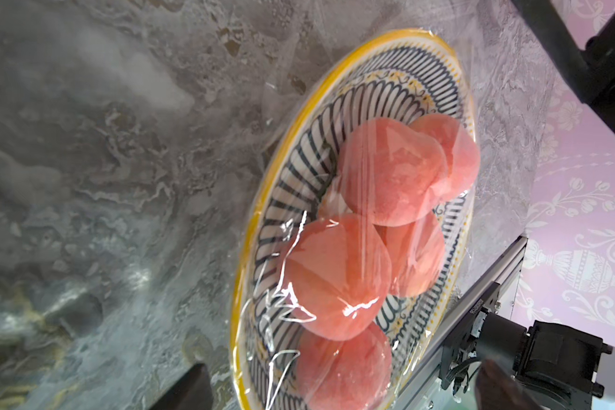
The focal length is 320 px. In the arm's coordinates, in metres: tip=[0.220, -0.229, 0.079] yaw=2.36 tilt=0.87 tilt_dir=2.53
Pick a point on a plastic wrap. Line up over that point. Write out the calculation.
Plastic wrap: pixel (359, 220)
Where the gripper would land: (265, 315)
Gap right in the picture ≈ 0.042 m
Gap up in the picture ≈ 0.026 m
Picture right, in the arm's axes = (cos(yaw), sin(yaw)) = (cos(2.36), sin(2.36)) = (-0.710, 0.704)
Picture up, in the arm's axes = (-sin(yaw), cos(yaw)) = (-0.704, -0.710)
Move = gap right × picture right + gap up × picture up = 0.042 × (-0.710, 0.704) + 0.026 × (-0.704, -0.710) = (-0.048, 0.011) m
Target = tip + move = (0.220, -0.229) + (-0.048, 0.011) = (0.172, -0.218) m
Length of the move = √((-0.048)² + 0.011²) = 0.049 m
Lined up before the move (within 0.02 m)? 0.049 ≥ 0.02, so no
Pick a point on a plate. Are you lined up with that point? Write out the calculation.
Plate: pixel (401, 80)
Where the gripper would land: (265, 315)
Gap right in the picture ≈ 0.096 m
Gap up in the picture ≈ 0.077 m
Picture right, in the arm's axes = (cos(yaw), sin(yaw)) = (cos(2.36), sin(2.36)) = (-0.710, 0.704)
Picture up, in the arm's axes = (-sin(yaw), cos(yaw)) = (-0.704, -0.710)
Move = gap right × picture right + gap up × picture up = 0.096 × (-0.710, 0.704) + 0.077 × (-0.704, -0.710) = (-0.122, 0.013) m
Target = tip + move = (0.220, -0.229) + (-0.122, 0.013) = (0.098, -0.216) m
Length of the move = √((-0.122)² + 0.013²) = 0.123 m
Lined up (within 0.02 m)? 0.123 ≥ 0.02, so no
